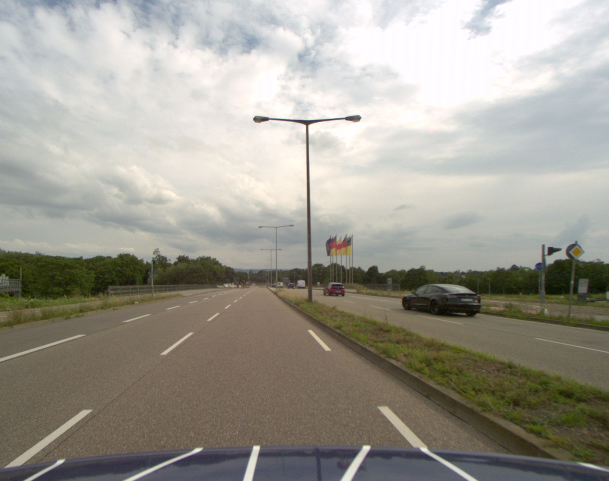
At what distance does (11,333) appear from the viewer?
989 centimetres

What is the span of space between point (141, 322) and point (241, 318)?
4.27m

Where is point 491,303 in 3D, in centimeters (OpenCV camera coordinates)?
(703, 247, 1355)

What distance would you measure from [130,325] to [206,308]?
7.30 metres

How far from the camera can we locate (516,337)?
33.3ft

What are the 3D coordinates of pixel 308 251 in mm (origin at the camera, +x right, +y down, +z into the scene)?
(77, 586, 17453)

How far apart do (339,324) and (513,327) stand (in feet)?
23.0

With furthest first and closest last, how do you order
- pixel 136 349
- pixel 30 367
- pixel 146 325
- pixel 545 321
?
pixel 545 321, pixel 146 325, pixel 136 349, pixel 30 367

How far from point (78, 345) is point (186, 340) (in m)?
3.00

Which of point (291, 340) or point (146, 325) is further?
point (146, 325)

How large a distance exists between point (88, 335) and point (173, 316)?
17.0 ft

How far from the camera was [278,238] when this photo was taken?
5250cm

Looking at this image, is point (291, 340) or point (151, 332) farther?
point (151, 332)

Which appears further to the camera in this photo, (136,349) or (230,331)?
(230,331)

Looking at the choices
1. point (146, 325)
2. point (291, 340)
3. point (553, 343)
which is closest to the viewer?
point (291, 340)

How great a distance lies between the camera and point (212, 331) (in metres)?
10.2

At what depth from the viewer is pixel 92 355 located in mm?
6840

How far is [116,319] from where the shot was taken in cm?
1371

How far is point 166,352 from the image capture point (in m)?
7.09

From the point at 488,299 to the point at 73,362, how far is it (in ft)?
46.4

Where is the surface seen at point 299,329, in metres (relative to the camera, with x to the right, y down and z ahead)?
(-0.22, 2.94, 10.65)

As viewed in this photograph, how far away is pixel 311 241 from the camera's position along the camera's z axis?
17.5m

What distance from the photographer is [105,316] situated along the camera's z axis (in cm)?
1501
